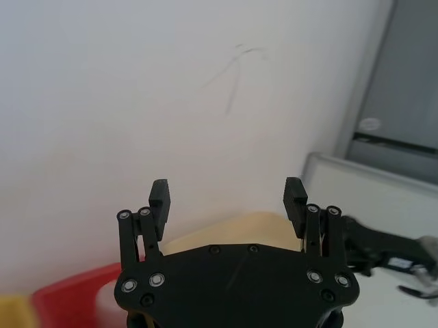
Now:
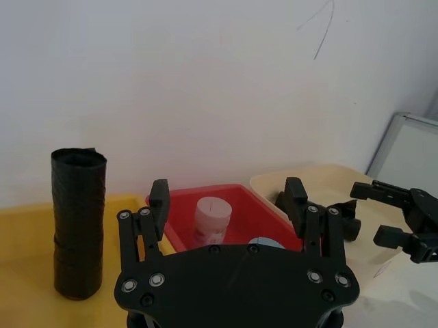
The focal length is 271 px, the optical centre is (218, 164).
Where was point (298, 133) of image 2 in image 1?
[219, 185]
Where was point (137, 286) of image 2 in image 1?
on the gripper
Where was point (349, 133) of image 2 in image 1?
[270, 178]
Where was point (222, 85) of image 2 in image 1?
[127, 147]
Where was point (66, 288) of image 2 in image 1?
out of view
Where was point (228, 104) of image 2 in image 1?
[138, 166]
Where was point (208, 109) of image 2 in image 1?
[113, 174]
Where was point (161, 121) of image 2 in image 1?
[51, 195]
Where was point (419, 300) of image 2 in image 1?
out of view
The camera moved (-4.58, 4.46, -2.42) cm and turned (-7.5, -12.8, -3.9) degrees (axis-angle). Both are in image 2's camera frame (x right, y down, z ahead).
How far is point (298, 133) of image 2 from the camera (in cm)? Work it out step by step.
In image 1: (219, 185)
Lens distortion: small
Without the rotation = (219, 185) rotated by (7.5, 12.8, 3.9) degrees = (280, 152)
Disparity in y = 152 - 133 = 19 px
Pixels from centre = 152 - 164 = -12 px
Depth = (focal length × move down - pixels from centre × move ahead) / disparity = (271 × 4.46 - (-12) × (-2.42)) / 19 = (1208.66 - 29.04) / 19 = 1179.62 / 19 = 62.1 cm
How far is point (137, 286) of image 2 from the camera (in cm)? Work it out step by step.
In image 1: it moves with the camera, so can't triangulate
Depth by eye ≈ 10.4 cm
